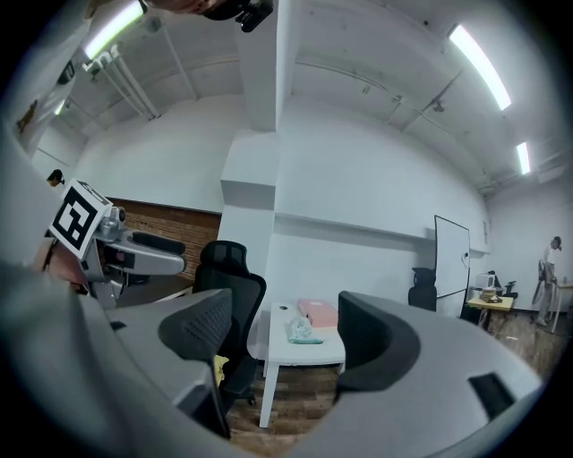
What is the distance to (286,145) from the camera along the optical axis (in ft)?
3.803

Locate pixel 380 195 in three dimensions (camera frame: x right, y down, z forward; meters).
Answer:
(0.916, -0.298, 1.155)

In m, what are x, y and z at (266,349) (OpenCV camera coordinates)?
(-0.173, 1.066, 0.920)

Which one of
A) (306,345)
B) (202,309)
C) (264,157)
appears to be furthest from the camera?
(264,157)

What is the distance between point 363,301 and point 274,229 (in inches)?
44.34

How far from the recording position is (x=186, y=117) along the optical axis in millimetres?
1210

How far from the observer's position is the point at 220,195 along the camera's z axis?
3.506 feet

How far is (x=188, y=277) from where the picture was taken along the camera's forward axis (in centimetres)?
107.8

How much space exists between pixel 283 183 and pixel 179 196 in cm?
96.8

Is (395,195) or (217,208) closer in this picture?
(217,208)

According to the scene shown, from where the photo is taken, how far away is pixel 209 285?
0.759 meters

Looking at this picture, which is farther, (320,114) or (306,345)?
(320,114)

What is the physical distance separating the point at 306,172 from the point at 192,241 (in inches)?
48.70

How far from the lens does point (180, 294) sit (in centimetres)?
81.0

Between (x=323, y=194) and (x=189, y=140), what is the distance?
1531mm

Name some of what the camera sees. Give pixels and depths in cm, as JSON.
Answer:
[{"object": "pouch", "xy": [303, 331], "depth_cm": 60.1}]

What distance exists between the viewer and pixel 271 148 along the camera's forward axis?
94.0 cm

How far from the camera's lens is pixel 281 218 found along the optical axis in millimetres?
1197
